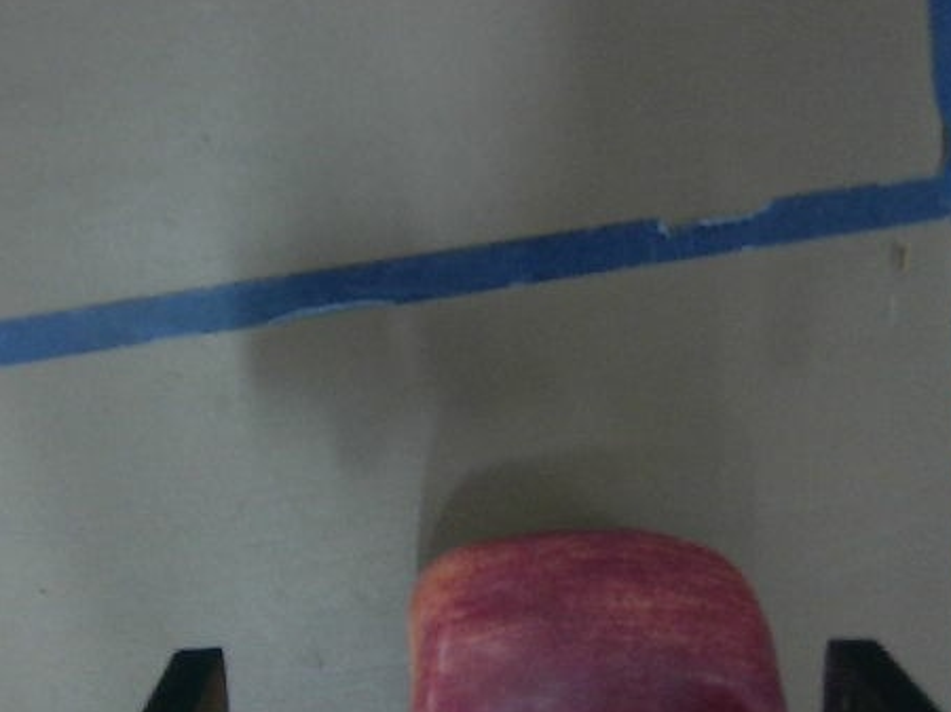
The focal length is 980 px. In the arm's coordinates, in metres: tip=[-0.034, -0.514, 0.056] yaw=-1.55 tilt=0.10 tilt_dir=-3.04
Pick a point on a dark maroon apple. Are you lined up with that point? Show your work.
Dark maroon apple: at (594, 668)
Spot straight below the gripper: (517, 656)
Gap right in the picture ≈ 0.013 m
Gap up in the picture ≈ -0.001 m
Picture right, in the arm's axes = (cos(yaw), sin(yaw)) = (cos(-1.55), sin(-1.55)) = (0.021, -1.000)
Picture up, in the arm's axes = (-sin(yaw), cos(yaw)) = (1.000, 0.021)
Move = gap right × picture right + gap up × picture up = 0.013 × (0.021, -1.000) + (-0.001) × (1.000, 0.021) = (-0.001, -0.013) m
Goal = tip + move = (-0.034, -0.514) + (-0.001, -0.013) = (-0.035, -0.527) m
Distance to move = √((-0.001)² + (-0.013)²) = 0.013 m
Lined up (within 0.02 m)? 0.013 < 0.02, so yes
